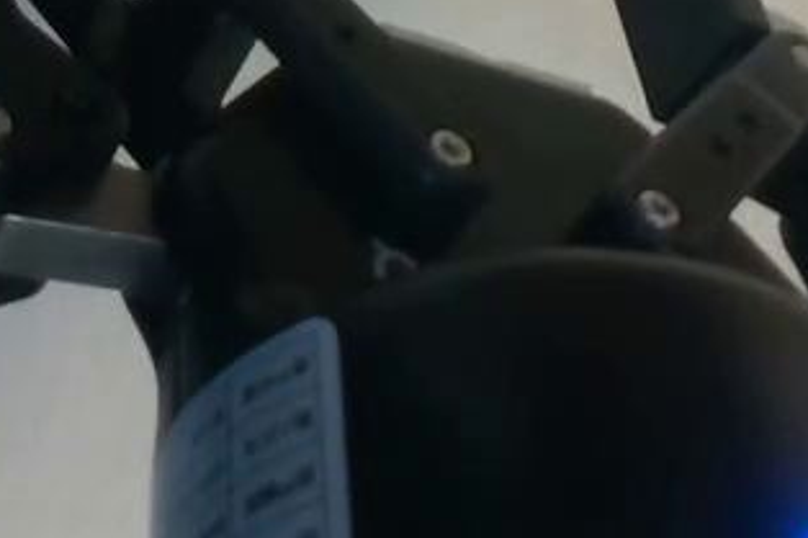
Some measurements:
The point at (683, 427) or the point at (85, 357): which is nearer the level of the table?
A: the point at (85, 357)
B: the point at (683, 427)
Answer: A
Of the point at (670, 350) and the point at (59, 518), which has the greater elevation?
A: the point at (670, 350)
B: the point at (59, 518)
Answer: A
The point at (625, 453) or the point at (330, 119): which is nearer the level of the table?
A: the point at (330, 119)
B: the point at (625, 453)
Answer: A
